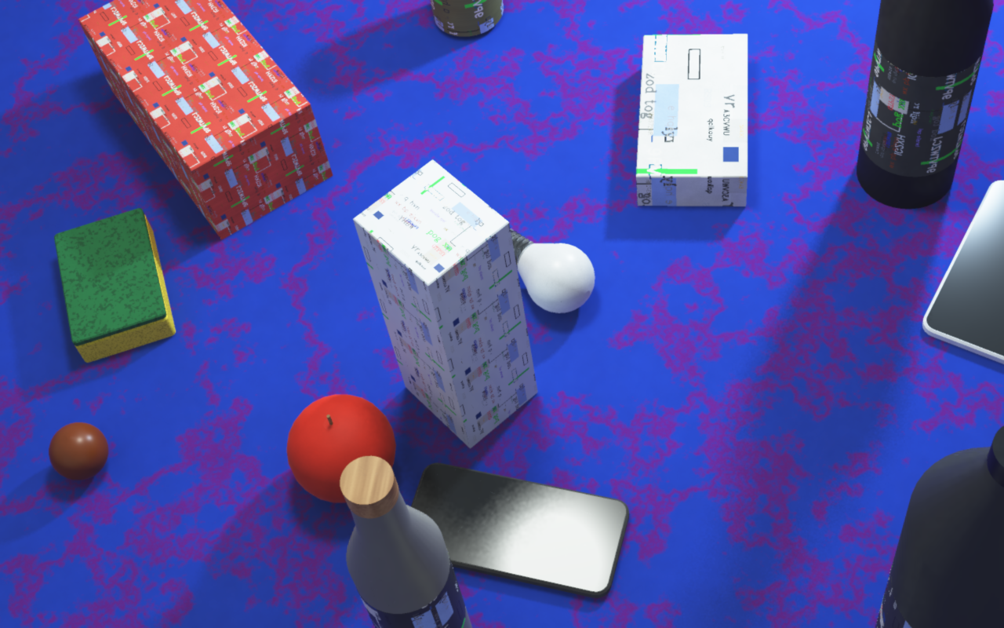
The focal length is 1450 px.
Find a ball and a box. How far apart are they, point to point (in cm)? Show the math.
Ball: at (78, 450), depth ≈ 105.5 cm
Box: at (210, 105), depth ≈ 116.4 cm
Offset in the image plane ≈ 27.7 cm
Depth offset = 116.4 − 105.5 = 10.9 cm
Distance = √(offset in the image plane² + depth offset²) = √(27.7² + 10.9²) = 29.8 cm
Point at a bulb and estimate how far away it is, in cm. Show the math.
Pixel: (554, 273)
Opposite edges: (539, 306), (555, 244)
Size in pixels = √((555 − 539)² + (306 − 244)²) = 64 px
Real size ≈ 4.8 cm
Distance = focal length × real size / size in pixels = 1450 × 4.8 / 64 = 108.8 cm
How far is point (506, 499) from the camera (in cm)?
103.0
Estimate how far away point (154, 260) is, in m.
1.161
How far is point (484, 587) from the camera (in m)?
1.003
